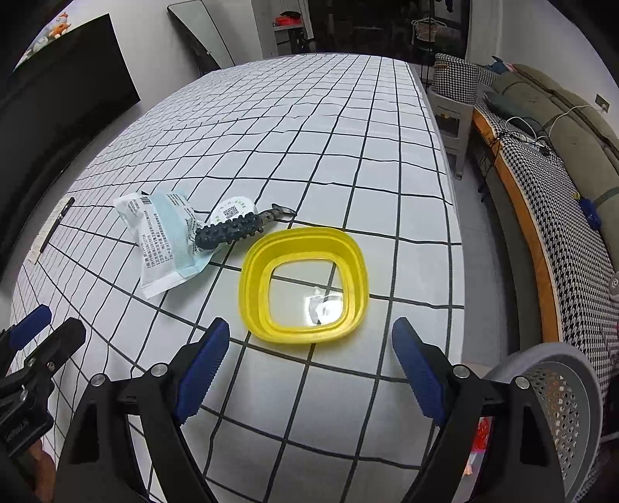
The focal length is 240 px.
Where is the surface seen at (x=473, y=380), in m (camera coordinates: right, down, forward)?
(0.057, 0.041, 0.062)

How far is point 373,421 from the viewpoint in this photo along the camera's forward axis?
10.1cm

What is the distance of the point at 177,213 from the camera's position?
15.7 cm

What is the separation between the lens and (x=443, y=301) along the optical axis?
129mm

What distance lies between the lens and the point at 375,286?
143 mm

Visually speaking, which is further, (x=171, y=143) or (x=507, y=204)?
(x=507, y=204)

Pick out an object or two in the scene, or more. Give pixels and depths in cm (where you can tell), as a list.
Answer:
- grey perforated bin (556, 402)
- small round white label (232, 208): 17.9 cm
- houndstooth bench (541, 186)
- yellow collapsible bowl (305, 283): 14.9 cm
- black pen (54, 228)

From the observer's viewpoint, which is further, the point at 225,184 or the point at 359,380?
the point at 225,184

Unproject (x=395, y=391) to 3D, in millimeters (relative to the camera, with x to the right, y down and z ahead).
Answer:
(45, 68, 108)

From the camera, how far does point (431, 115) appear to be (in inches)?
10.79

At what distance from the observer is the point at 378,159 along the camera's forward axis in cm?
21.0

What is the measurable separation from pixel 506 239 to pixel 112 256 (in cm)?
127.7

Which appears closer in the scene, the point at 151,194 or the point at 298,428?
the point at 298,428

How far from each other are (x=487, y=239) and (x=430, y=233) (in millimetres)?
1186

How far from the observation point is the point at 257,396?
116 mm

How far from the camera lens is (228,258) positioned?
167 mm

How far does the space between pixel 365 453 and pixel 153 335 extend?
15.7 centimetres
